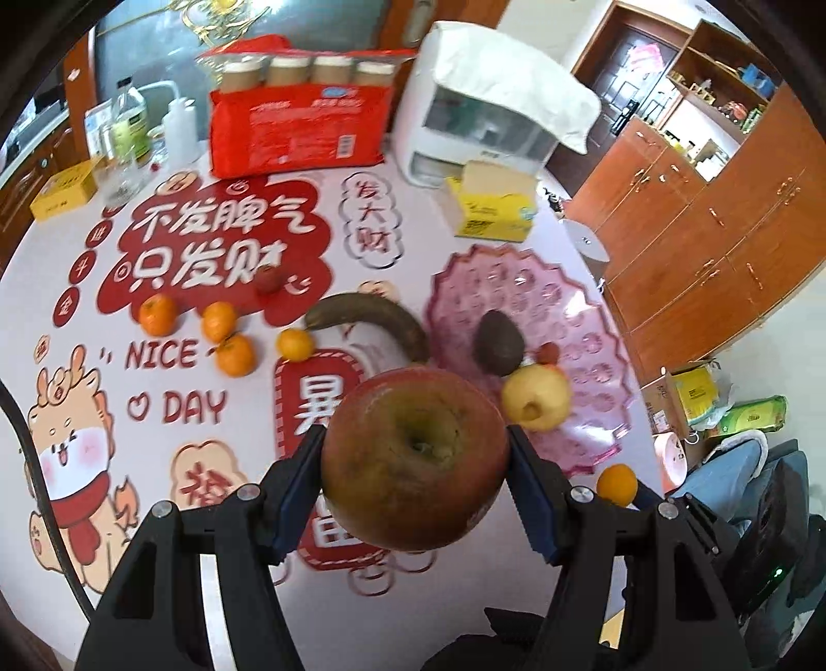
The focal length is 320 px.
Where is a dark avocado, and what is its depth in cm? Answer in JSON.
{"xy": [497, 341], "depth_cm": 31.4}
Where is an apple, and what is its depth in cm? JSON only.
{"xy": [414, 455], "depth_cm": 8.2}
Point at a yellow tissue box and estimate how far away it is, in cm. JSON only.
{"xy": [474, 215], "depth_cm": 41.5}
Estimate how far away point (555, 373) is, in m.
0.287
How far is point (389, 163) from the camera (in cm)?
50.8
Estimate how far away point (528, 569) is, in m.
0.258
